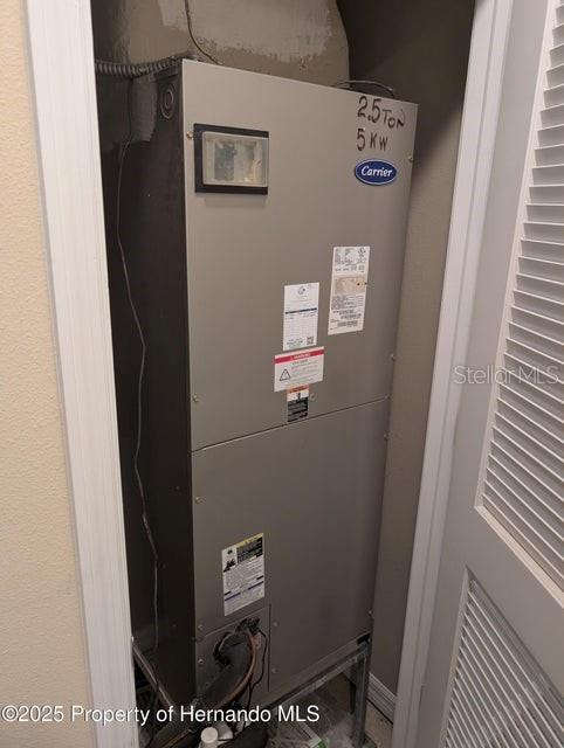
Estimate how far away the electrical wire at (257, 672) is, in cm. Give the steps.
Edges: (258, 626), (253, 704)
Real span ≈ 17.7 cm
Apparent span = √((258 - 253)² + (704 - 626)²) = 78 px
Focal length ≈ 520 px
Depth = focal length × real span / apparent span = 520 × 17.7 / 78 = 118.0 cm
